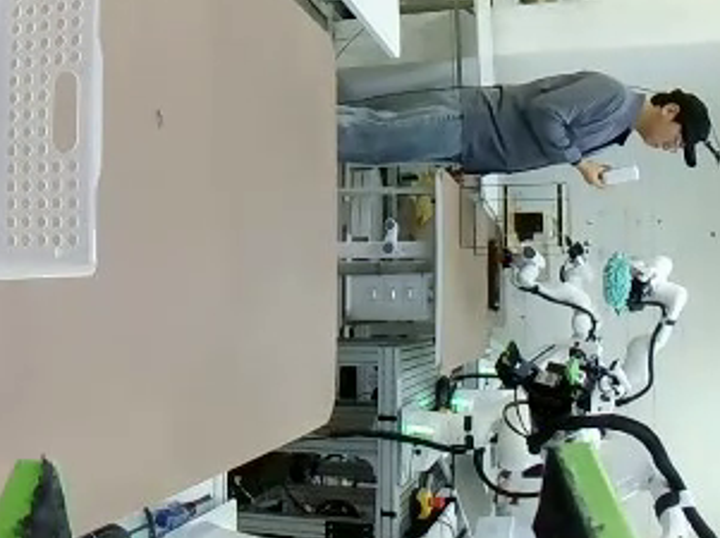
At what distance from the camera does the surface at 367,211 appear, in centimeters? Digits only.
370
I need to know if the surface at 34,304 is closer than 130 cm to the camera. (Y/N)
Y.
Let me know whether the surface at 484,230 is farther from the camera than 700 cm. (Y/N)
N.
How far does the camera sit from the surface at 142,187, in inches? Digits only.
29
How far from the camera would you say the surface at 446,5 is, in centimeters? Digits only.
426
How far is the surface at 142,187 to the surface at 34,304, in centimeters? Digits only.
18
